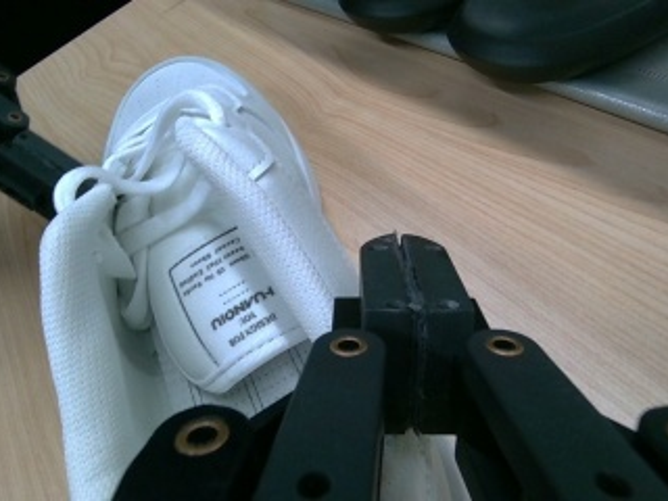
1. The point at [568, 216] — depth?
about 182 mm
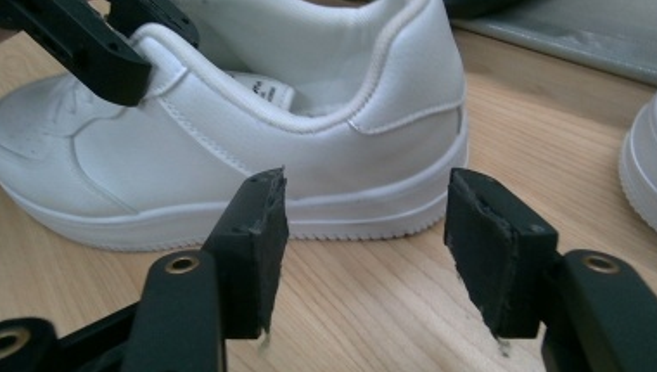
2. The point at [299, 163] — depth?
about 152 mm
